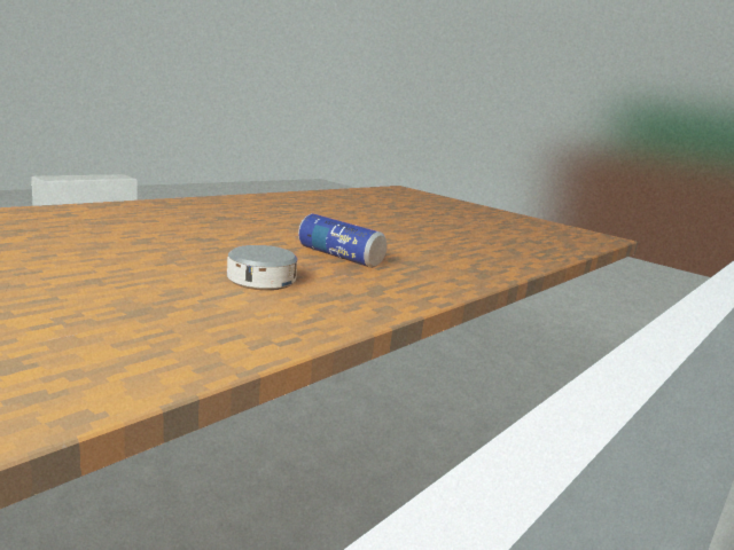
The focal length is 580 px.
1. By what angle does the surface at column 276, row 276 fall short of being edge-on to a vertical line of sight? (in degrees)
~0°.
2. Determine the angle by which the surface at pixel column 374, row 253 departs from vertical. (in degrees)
~0°.
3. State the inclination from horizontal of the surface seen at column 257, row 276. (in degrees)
~90°.
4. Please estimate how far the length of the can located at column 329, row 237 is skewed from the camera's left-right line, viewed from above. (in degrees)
~36°.
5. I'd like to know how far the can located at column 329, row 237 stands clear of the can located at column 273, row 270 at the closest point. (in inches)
~4.1 in.
